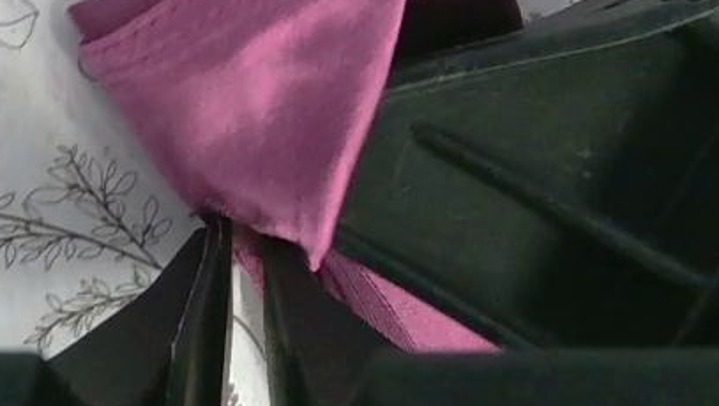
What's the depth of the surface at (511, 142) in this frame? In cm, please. ~12.7 centimeters
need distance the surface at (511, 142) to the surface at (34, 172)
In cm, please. ~8.1 centimeters
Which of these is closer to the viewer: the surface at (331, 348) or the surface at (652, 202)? the surface at (331, 348)
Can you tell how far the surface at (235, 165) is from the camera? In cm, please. ~12.3 centimeters
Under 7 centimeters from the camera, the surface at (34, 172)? no
